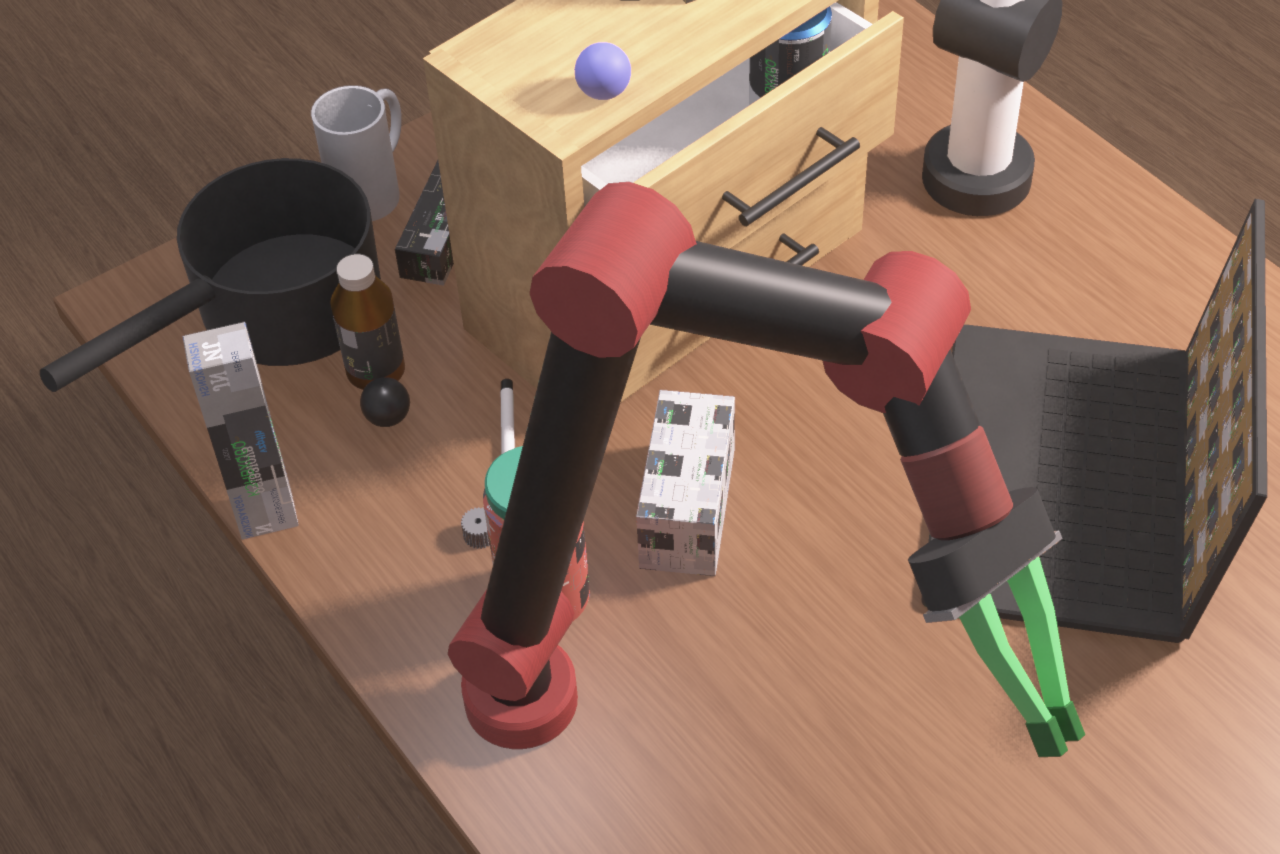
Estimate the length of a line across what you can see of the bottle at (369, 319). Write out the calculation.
True size ≈ 5.1 cm
Edge pixels: (336, 326), (395, 314)
Size in the image = √((395 − 336)² + (326 − 314)²) = 60 px
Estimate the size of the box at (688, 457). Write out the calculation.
True size ≈ 14.8 cm
Edge pixels: (672, 571), (698, 394)
Size in the image = √((698 − 672)² + (571 − 394)²) = 179 px
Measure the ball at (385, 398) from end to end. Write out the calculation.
True size ≈ 4.2 cm
Edge pixels: (385, 377), (385, 426)
Size in the image = 426 − 377 = 49 px
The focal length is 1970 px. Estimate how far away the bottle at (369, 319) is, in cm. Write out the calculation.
Depth = focal length × true size ÷ size in the image = 1970 × 5.1 ÷ 60 = 167.4 cm
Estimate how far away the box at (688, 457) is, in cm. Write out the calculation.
Depth = focal length × true size ÷ size in the image = 1970 × 14.8 ÷ 179 = 162.9 cm
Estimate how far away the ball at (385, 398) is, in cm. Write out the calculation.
Depth = focal length × true size ÷ size in the image = 1970 × 4.2 ÷ 49 = 168.9 cm
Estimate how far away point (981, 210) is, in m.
1.830
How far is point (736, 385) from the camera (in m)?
1.717
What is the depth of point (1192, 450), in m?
1.605
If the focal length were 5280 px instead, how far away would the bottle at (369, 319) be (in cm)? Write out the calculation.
Depth = focal length × true size ÷ size in the image = 5280 × 5.1 ÷ 60 = 448.8 cm
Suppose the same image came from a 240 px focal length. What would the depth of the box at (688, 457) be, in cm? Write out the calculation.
Depth = focal length × true size ÷ size in the image = 240 × 14.8 ÷ 179 = 19.8 cm
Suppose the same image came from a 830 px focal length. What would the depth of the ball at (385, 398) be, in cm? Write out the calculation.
Depth = focal length × true size ÷ size in the image = 830 × 4.2 ÷ 49 = 71.1 cm
